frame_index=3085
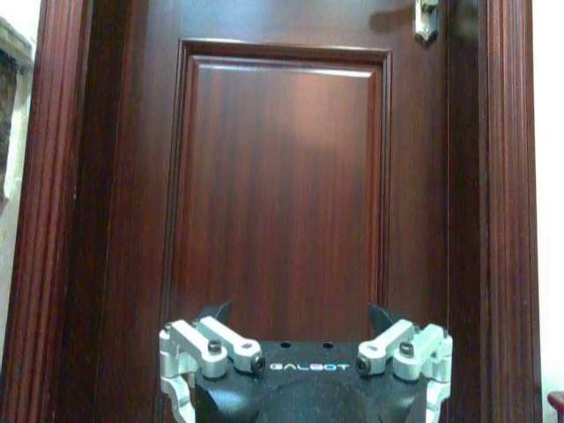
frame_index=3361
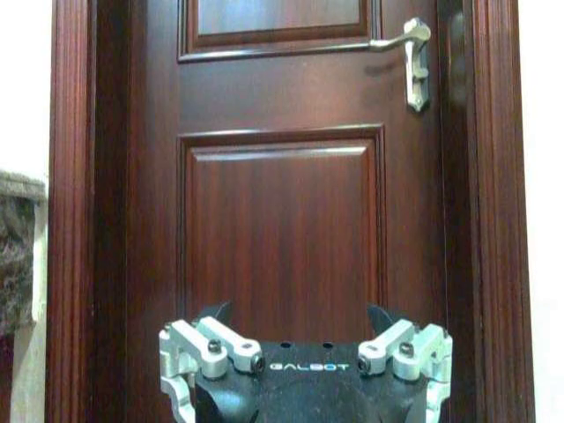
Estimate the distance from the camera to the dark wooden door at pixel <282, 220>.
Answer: 60.2 centimetres.
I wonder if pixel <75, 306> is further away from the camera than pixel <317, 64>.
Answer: No.
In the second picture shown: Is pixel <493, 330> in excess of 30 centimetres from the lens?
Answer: Yes.
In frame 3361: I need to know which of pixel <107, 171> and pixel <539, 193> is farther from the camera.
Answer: Pixel <107, 171>.
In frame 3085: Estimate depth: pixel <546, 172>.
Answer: 46.7 centimetres.
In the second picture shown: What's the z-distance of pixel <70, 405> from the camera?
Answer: 50.5 centimetres.
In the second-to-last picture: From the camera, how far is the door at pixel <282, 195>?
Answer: 57.2 centimetres.
